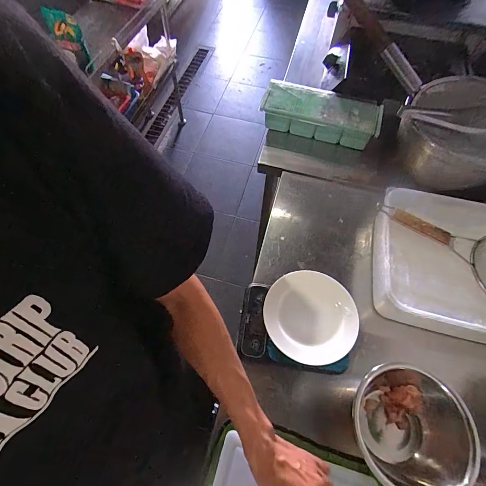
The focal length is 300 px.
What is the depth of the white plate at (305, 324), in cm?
54.6
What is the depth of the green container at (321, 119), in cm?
81.5
